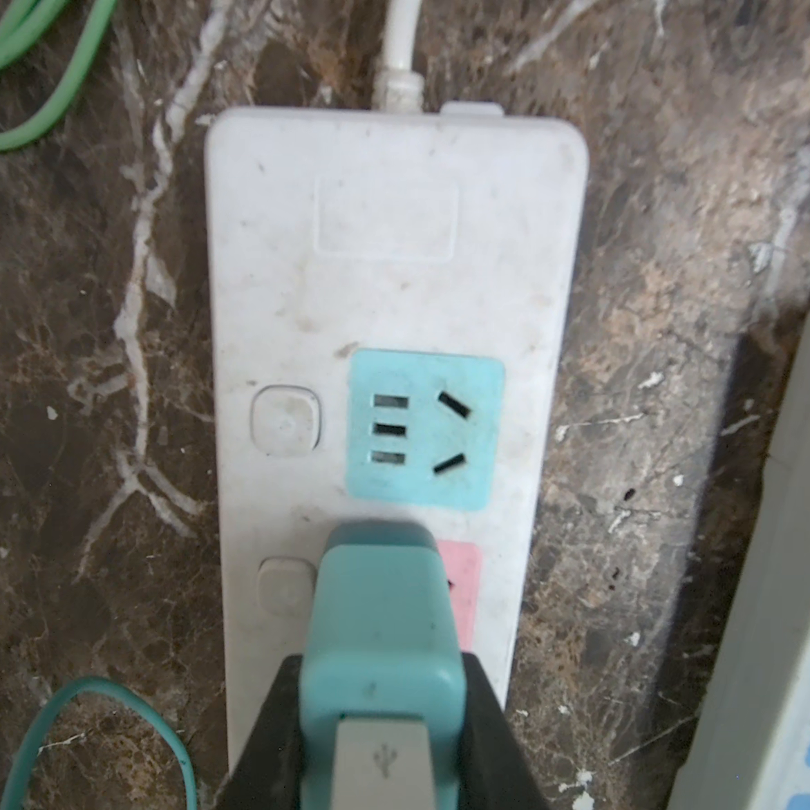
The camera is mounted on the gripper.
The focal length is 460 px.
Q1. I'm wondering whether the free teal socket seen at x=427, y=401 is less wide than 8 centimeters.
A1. yes

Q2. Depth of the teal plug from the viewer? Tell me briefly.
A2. Around 7.0 centimeters.

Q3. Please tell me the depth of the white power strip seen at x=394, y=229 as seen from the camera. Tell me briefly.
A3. 9.5 centimeters from the camera.

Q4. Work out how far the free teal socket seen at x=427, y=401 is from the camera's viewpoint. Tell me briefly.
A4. Close to 10.4 centimeters.

